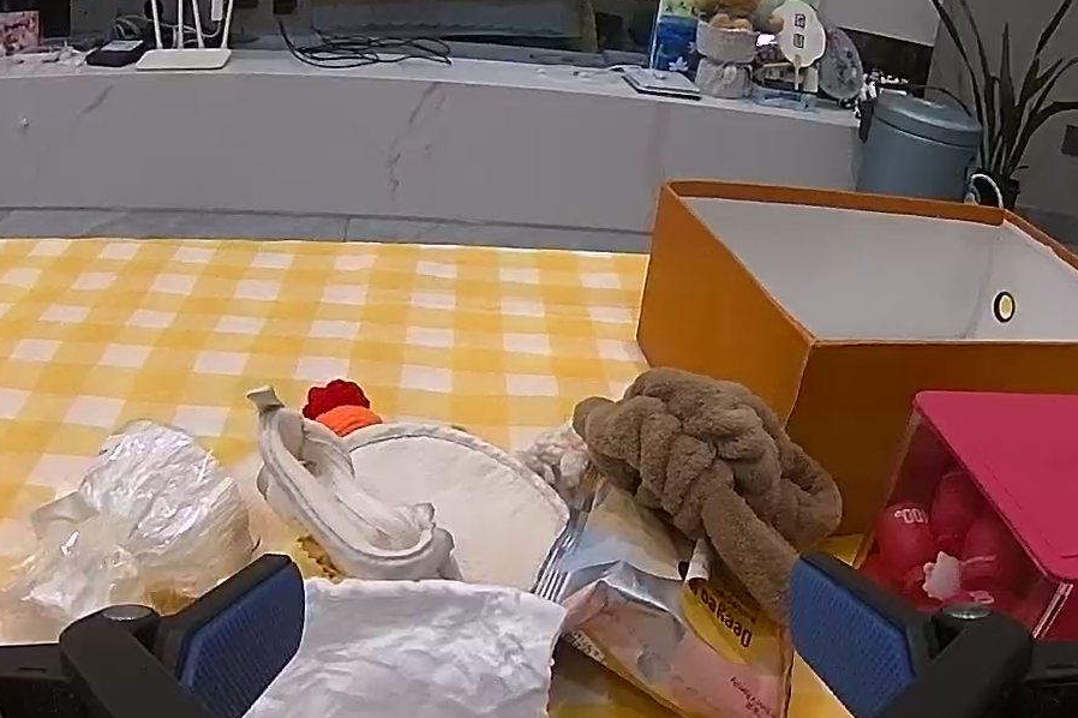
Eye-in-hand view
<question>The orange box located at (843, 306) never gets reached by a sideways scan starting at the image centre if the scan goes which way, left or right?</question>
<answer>Left.</answer>
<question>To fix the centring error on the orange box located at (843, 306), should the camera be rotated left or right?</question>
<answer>Right.</answer>
